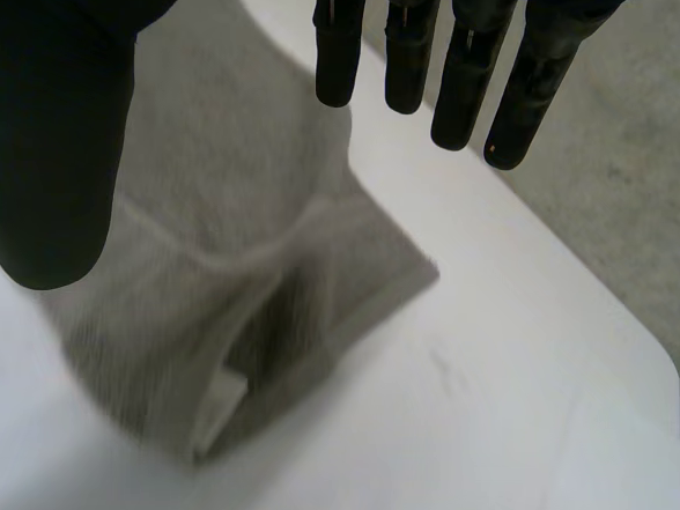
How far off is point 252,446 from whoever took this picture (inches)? 8.9
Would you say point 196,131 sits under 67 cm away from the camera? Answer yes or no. Yes.
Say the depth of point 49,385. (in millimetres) 192
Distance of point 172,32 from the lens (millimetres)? 408
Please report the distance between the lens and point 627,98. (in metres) 0.545
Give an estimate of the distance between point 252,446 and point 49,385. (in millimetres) 97
